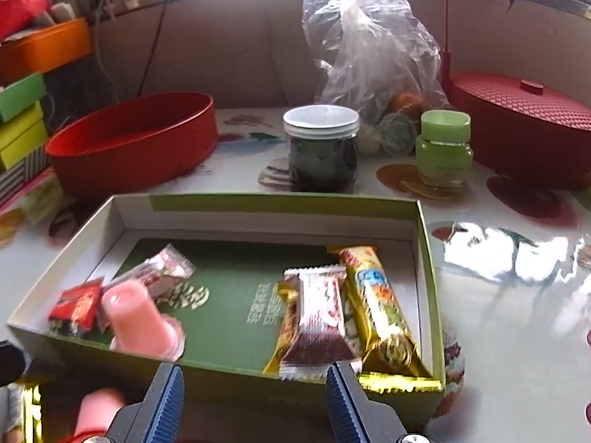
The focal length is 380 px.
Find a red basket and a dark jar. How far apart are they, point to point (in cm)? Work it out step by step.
Red basket: at (130, 146), depth ≈ 35.0 cm
Dark jar: at (323, 157), depth ≈ 32.7 cm
Difference in the image plane ≈ 18.5 cm
Depth difference = 35.0 − 32.7 = 2.3 cm
Straight-line distance = √(difference in the image plane² + depth difference²) = √(18.5² + 2.3²) = 18.6 cm
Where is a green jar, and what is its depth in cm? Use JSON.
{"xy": [443, 152], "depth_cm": 30.1}
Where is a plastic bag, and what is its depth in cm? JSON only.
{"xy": [371, 51], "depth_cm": 33.6}
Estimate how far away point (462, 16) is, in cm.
40.2
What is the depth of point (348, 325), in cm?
18.8
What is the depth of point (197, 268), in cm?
27.3
